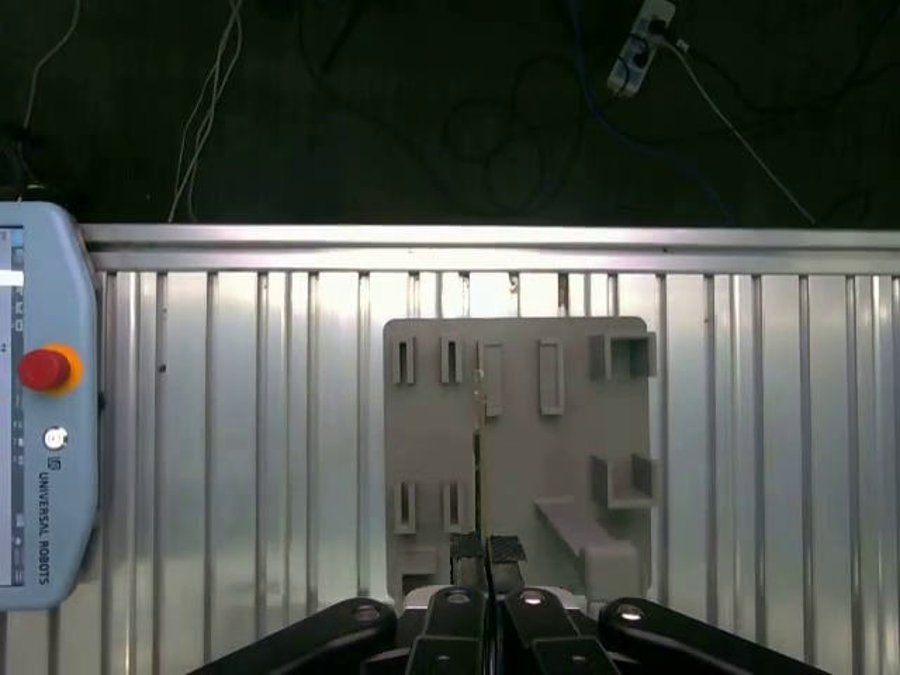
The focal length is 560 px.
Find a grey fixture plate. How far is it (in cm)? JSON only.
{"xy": [563, 423], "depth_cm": 43.5}
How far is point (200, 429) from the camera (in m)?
0.434
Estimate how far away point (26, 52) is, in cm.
128.3
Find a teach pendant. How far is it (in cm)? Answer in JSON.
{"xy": [42, 423], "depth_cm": 39.7}
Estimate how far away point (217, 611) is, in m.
0.430
